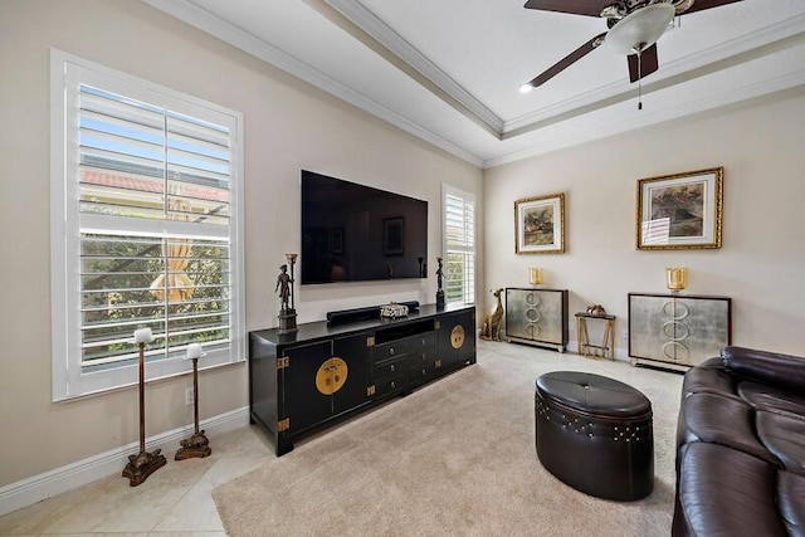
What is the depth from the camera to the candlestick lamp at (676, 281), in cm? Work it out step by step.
Edge pixels: (676, 266), (676, 293)
Actual span across the line of sight ≈ 31.0 cm
Apparent span = 293 - 266 = 27 px
Focal length ≈ 310 px
Distance = focal length * actual span / apparent span = 310 * 31.0 / 27 = 355.9 cm
